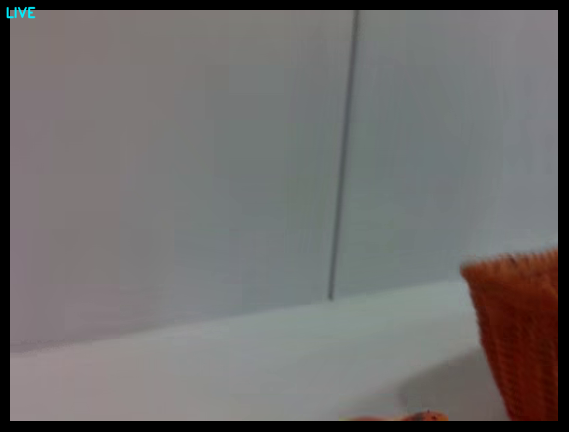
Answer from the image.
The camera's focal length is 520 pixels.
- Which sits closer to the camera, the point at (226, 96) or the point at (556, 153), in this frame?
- The point at (226, 96).
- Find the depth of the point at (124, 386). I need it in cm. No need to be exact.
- 46 centimeters.
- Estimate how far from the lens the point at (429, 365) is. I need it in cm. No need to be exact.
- 54 centimeters.
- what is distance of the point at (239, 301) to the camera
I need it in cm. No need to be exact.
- 60 centimeters.
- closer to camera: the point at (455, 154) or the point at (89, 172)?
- The point at (89, 172).
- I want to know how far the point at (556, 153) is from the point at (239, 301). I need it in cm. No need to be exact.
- 53 centimeters.
